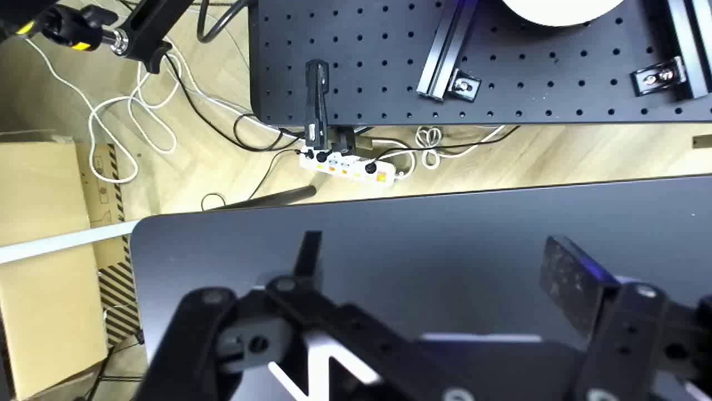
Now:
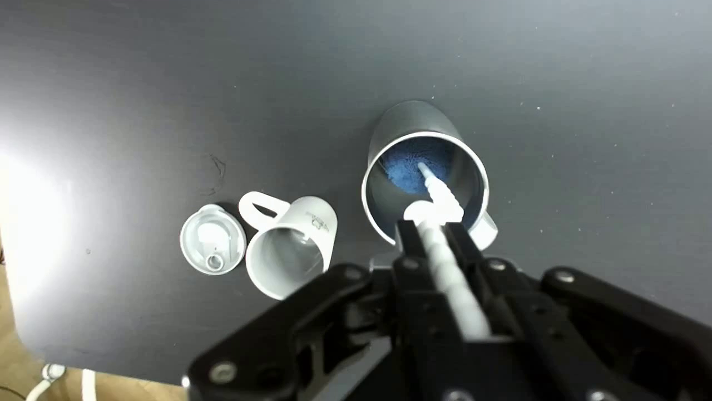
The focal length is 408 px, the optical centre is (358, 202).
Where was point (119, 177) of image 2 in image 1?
out of view
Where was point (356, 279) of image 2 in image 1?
on the gripper
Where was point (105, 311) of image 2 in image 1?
out of view
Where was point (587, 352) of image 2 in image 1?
on the gripper
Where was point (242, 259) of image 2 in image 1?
out of view
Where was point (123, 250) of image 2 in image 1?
out of view
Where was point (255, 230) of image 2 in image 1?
out of view
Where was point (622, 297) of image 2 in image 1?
on the gripper
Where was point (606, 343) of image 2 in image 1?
on the gripper
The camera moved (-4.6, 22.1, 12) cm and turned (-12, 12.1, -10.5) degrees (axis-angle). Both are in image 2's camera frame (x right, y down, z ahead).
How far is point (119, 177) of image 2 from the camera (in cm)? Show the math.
Match in image 1: out of view, so can't triangulate
Depth ~ 54.5 cm
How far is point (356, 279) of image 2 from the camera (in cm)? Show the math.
Match in image 1: it moves with the camera, so can't triangulate
Depth ~ 11.7 cm
